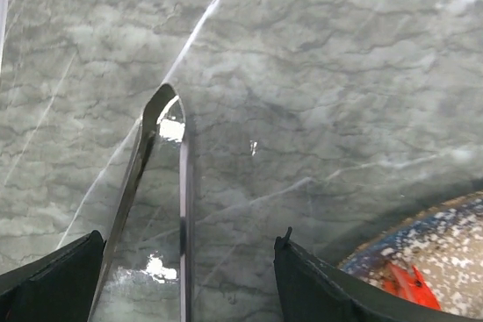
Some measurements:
<question>L/R offset to the speckled plate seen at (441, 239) from the tips?
[1] 11.6 centimetres right
[2] 11.6 centimetres left</question>
<answer>[1] 11.6 centimetres right</answer>
